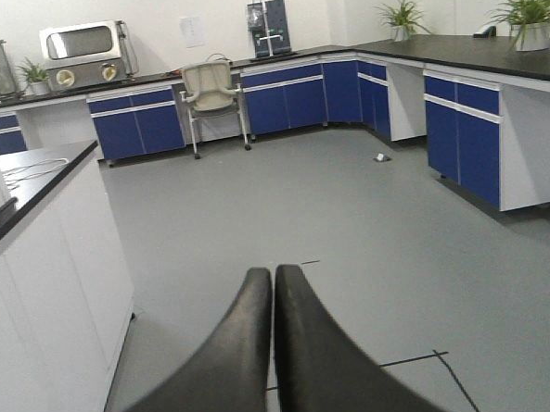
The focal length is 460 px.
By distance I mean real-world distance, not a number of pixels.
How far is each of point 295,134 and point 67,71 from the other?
89.36 inches

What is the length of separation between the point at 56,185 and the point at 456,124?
6.585ft

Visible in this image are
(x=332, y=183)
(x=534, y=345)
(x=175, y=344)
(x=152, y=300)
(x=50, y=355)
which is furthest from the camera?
(x=332, y=183)

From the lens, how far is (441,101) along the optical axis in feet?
8.522

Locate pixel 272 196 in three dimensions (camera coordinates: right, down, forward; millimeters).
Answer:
(-19, -64, 3128)

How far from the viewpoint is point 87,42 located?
14.156 feet

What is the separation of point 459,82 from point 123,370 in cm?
205.2

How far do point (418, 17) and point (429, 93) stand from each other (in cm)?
173.4

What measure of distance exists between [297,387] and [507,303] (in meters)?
1.888

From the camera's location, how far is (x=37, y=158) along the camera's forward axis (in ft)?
5.453

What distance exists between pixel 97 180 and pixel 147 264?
80.3 centimetres

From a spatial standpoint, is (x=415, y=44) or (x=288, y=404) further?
(x=415, y=44)

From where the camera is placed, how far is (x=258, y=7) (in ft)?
15.458

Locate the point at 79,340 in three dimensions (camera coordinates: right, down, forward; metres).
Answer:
(-0.585, 0.401, 1.394)

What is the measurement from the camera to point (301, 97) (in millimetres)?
4476

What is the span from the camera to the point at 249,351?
7.9 cm

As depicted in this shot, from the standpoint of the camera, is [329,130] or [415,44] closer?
[415,44]

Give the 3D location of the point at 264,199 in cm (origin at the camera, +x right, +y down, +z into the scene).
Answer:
(-6.9, -4.4, 309.3)

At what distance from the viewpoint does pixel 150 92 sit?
427.5 cm

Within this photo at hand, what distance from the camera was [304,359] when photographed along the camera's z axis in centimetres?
7.6

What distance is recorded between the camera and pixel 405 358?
5.084 feet

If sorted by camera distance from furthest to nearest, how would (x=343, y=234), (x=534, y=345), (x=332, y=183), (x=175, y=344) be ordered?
(x=332, y=183), (x=343, y=234), (x=175, y=344), (x=534, y=345)

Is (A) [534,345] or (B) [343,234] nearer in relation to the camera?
(A) [534,345]
